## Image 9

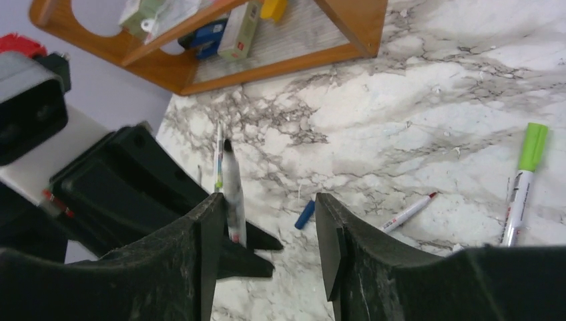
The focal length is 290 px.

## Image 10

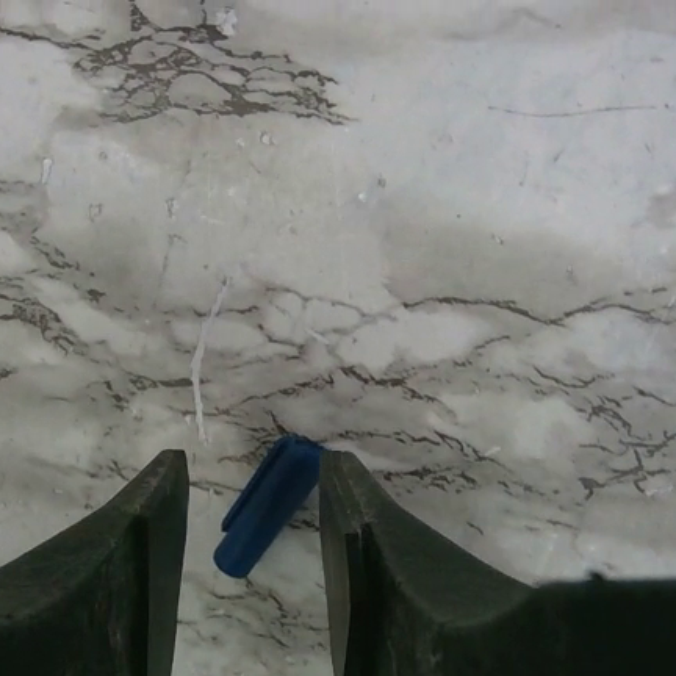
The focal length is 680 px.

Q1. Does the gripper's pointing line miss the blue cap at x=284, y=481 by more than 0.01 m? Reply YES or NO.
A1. YES

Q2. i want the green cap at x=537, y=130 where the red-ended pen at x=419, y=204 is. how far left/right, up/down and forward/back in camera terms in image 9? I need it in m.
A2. left: 0.073 m; down: 0.066 m; forward: 0.048 m

